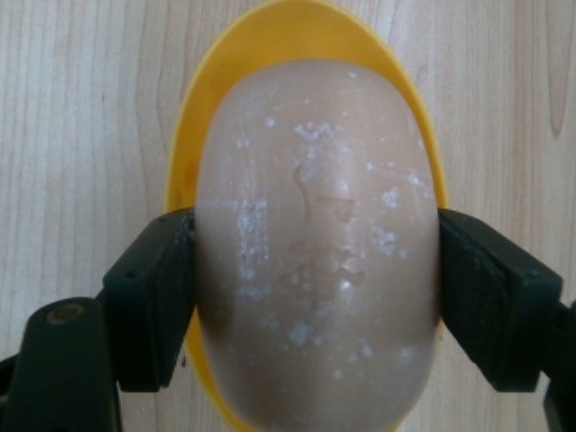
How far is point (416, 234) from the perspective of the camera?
81mm

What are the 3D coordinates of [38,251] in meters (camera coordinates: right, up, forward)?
(-0.101, -0.014, 0.156)

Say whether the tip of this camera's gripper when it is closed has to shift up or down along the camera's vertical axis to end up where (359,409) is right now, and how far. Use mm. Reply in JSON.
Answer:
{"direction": "down", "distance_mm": 31}

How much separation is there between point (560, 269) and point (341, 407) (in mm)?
134

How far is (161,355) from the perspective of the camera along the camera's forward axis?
7.0 centimetres

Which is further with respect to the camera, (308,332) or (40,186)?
(40,186)

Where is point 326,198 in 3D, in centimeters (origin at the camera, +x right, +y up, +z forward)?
(0.7, 0.3, 7.5)

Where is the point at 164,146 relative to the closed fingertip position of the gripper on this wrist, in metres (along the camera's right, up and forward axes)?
(-0.057, 0.035, 0.046)

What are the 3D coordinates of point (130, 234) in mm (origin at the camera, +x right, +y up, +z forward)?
(-64, -8, 157)

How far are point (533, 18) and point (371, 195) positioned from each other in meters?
0.145

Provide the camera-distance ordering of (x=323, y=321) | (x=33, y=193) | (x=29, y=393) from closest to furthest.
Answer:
(x=29, y=393), (x=323, y=321), (x=33, y=193)

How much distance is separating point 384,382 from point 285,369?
20 mm

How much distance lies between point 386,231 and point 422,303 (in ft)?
0.060

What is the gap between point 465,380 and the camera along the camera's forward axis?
15.9 centimetres

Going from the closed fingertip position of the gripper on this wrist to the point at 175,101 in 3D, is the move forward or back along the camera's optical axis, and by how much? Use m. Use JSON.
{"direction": "forward", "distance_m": 0.046}

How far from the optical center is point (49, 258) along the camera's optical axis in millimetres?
156

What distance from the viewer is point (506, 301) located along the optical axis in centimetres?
6.9

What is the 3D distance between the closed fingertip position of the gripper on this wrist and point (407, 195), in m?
0.038

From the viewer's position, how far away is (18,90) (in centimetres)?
15.8

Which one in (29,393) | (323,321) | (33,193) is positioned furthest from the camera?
(33,193)

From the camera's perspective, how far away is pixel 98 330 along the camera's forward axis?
0.061m

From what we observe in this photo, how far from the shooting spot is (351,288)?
0.074m

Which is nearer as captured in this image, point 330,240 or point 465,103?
point 330,240

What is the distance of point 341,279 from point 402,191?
2.3cm

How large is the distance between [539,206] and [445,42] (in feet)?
0.256

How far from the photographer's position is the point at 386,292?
0.251 ft

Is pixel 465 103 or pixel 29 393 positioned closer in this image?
pixel 29 393
